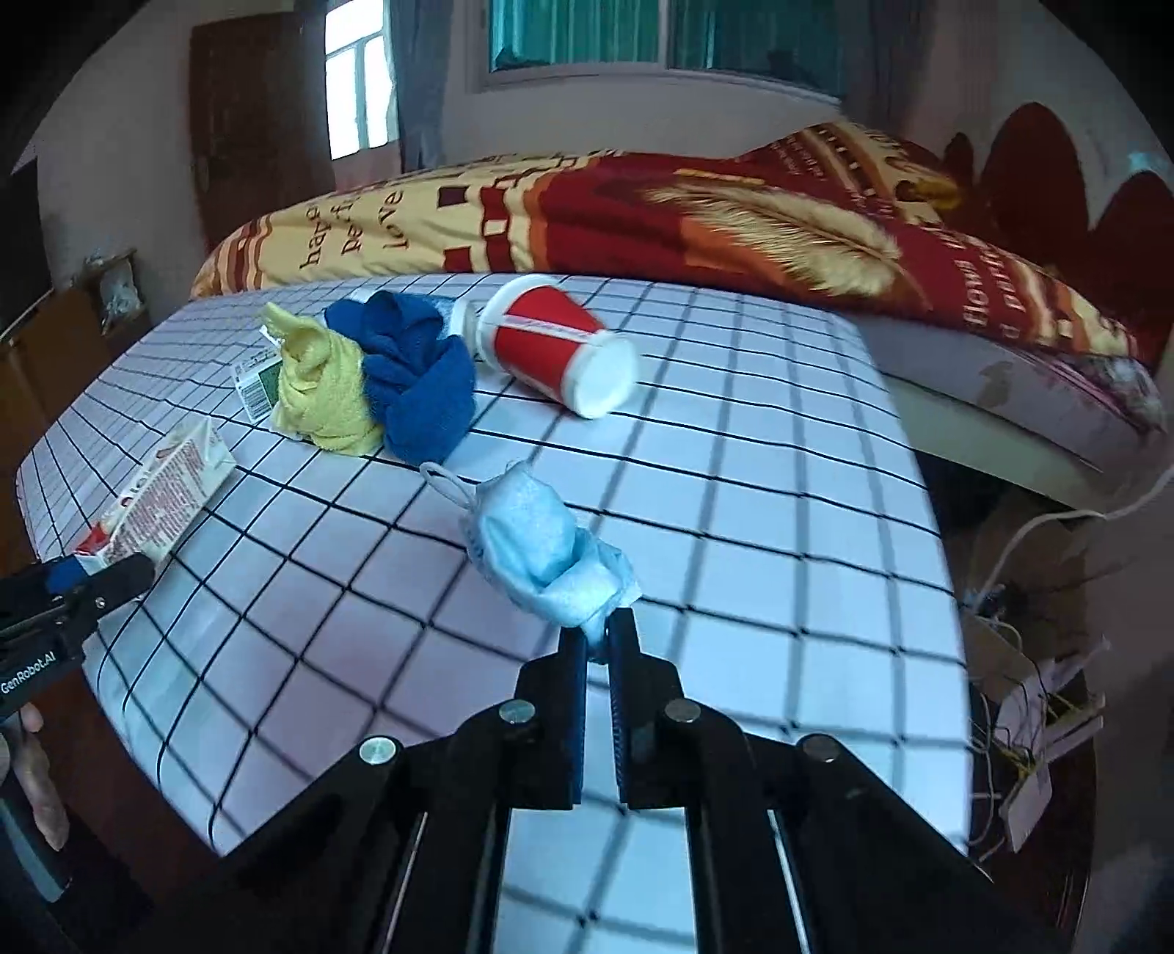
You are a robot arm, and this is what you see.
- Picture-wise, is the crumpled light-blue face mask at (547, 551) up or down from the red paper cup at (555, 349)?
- Down.
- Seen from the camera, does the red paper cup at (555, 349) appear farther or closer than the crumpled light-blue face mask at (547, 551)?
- Farther.
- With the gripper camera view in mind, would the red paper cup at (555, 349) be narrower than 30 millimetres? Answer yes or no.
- No.
